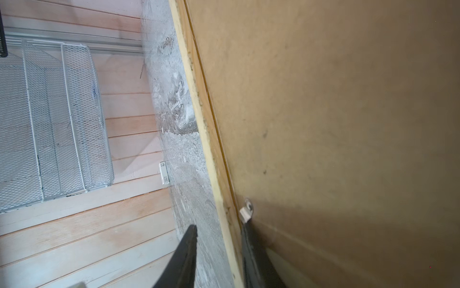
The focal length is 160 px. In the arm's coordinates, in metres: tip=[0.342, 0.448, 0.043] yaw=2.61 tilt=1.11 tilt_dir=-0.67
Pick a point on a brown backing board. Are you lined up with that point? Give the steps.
Brown backing board: at (328, 94)
Spot straight below the gripper: (232, 226)
Gap right in the image: about 0.035 m
Gap up in the image: about 0.075 m
Image right, in the arm's axes = (cos(yaw), sin(yaw)) = (cos(2.61), sin(2.61)) = (-0.862, 0.507)
Image up, in the arm's axes = (-sin(yaw), cos(yaw)) = (-0.507, -0.862)
Move = gap right * image right + gap up * image up = 0.035 * (-0.862, 0.507) + 0.075 * (-0.507, -0.862) = (-0.068, -0.047) m
Goal = tip + move = (0.342, 0.448) + (-0.068, -0.047) = (0.274, 0.401) m
Length of the move = sqrt((-0.068)^2 + (-0.047)^2) = 0.083 m
Lined up (within 0.02 m)? 0.083 >= 0.02, so no
